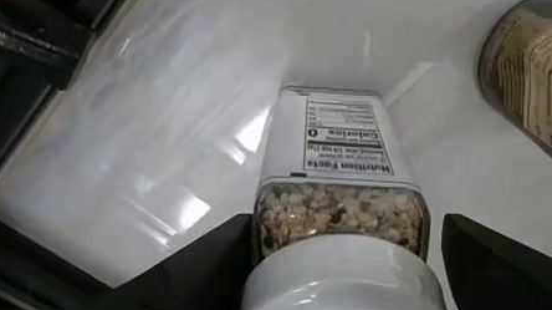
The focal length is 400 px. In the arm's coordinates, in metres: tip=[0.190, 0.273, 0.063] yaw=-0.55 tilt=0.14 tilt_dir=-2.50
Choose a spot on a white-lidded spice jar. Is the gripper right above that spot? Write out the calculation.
White-lidded spice jar: pixel (340, 206)
Where the gripper would land: (353, 234)
Error right in the image ≈ -0.004 m
Error up in the image ≈ 0.022 m
Image right, in the arm's axes = (cos(yaw), sin(yaw)) = (cos(-0.55), sin(-0.55)) = (0.853, -0.523)
Image up, in the arm's axes = (-sin(yaw), cos(yaw)) = (0.523, 0.853)
Move = error right × image right + error up × image up = -0.004 × (0.853, -0.523) + 0.022 × (0.523, 0.853) = (0.008, 0.021) m
Goal = tip + move = (0.190, 0.273) + (0.008, 0.021) = (0.198, 0.294) m
Distance to move = √(0.008² + 0.021²) = 0.022 m
Lined up (within 0.02 m)? 0.022 ≥ 0.02, so no
